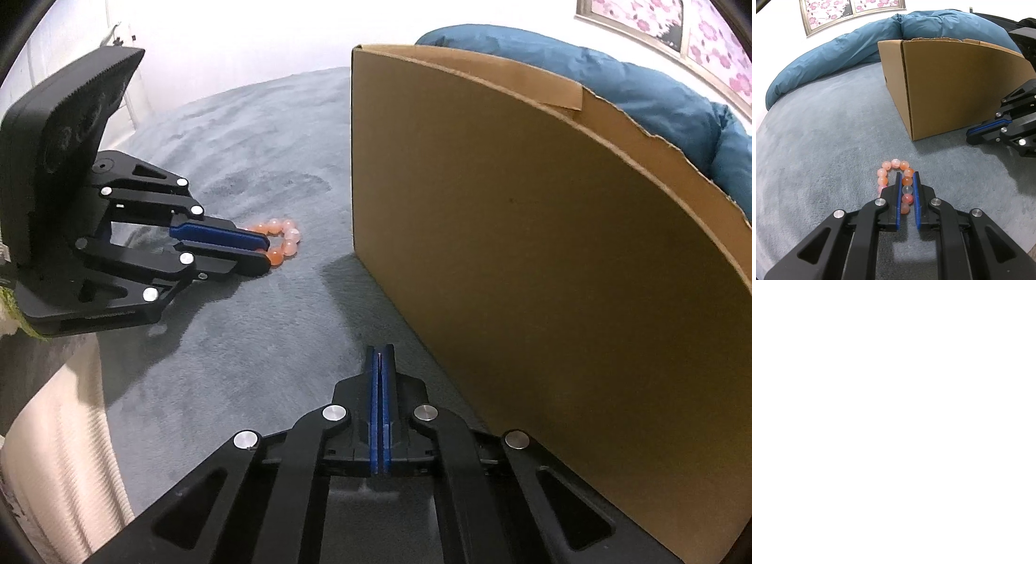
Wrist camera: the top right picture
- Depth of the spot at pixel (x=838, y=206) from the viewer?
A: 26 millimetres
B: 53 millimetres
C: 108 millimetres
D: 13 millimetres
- C
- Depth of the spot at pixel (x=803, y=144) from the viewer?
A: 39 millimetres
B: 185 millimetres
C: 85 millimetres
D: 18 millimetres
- B
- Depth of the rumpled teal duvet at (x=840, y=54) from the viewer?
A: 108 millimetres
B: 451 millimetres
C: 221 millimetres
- B
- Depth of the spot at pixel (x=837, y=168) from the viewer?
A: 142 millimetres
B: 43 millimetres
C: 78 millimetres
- A
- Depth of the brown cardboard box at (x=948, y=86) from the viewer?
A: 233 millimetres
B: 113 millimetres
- B
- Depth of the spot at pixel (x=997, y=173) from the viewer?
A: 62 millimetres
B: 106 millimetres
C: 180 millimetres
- B
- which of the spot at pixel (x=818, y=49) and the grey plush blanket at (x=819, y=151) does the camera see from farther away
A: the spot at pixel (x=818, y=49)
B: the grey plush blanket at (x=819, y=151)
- A
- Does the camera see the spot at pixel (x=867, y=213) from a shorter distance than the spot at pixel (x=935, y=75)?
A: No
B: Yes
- B
